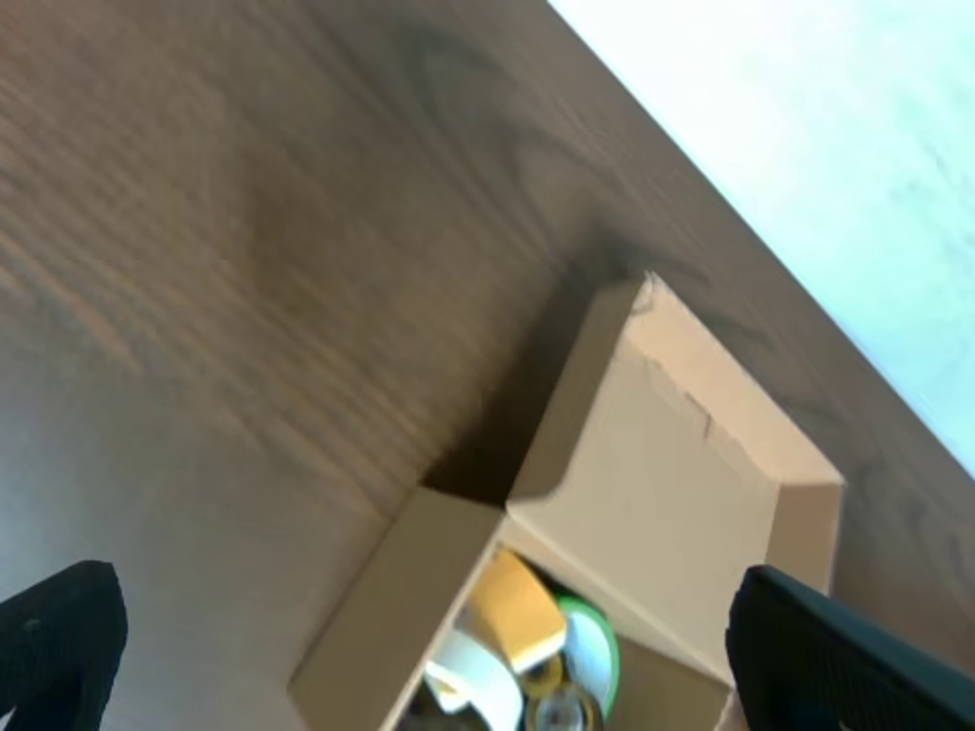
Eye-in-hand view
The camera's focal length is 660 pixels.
[request] If the robot turns its camera a little to the left, does the box @ (675, 488) move toward the middle of the view?
[reply] No.
[request] Which side edge of the image, right or left, would the box @ (675, 488) reach first if pushed sideways along the shortest route out?
[reply] Right.
